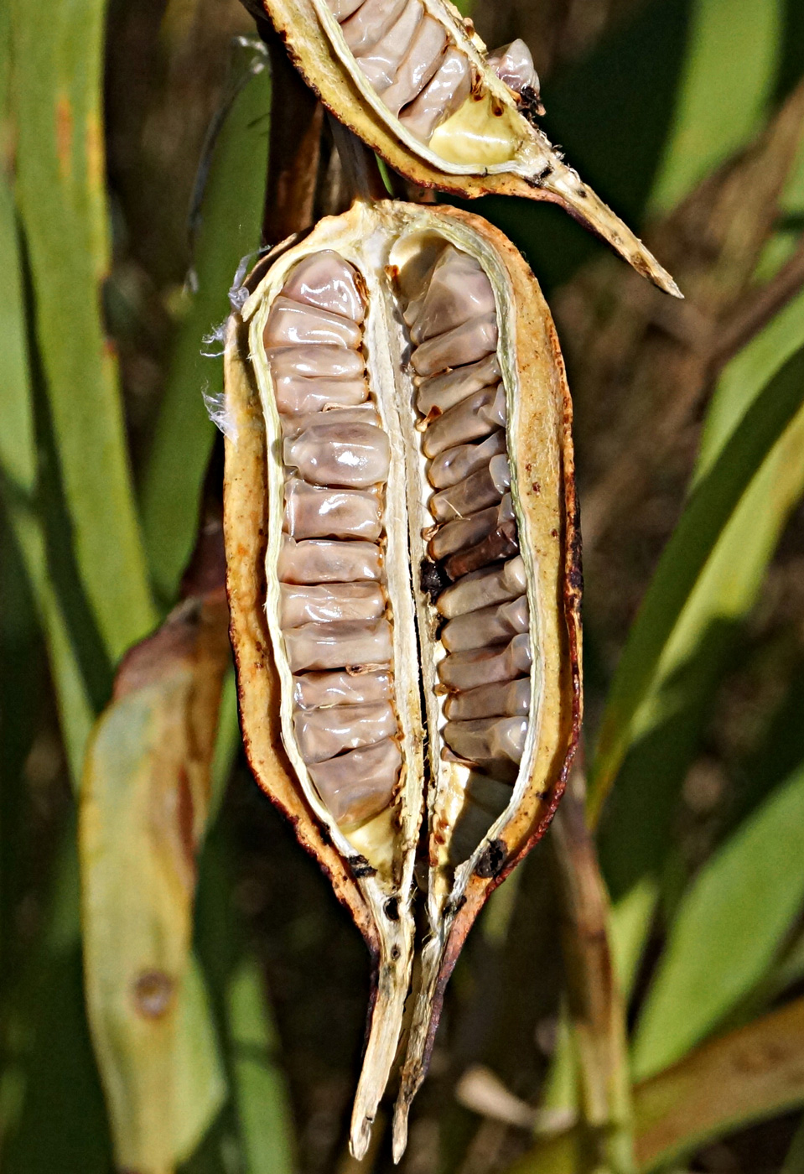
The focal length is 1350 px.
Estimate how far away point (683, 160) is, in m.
0.123
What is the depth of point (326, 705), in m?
0.092
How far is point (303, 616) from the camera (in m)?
0.091
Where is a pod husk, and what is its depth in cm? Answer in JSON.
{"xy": [548, 589], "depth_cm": 8.8}
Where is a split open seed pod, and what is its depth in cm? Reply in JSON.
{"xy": [401, 575], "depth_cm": 9.9}
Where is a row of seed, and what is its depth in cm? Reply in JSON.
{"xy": [334, 542], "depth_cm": 9.5}
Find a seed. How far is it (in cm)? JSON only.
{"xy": [338, 645], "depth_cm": 9.3}
